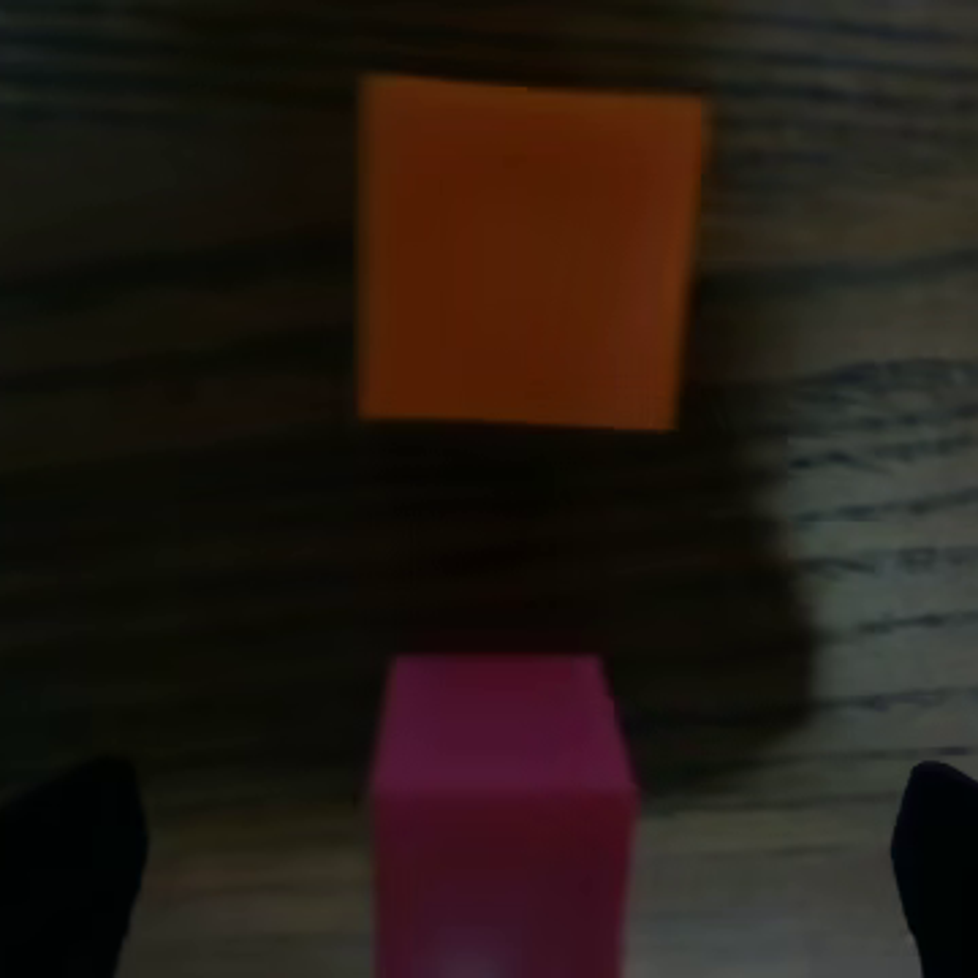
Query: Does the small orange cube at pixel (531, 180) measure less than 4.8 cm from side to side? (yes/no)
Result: Yes.
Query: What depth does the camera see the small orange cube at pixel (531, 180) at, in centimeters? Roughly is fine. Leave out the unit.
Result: 7
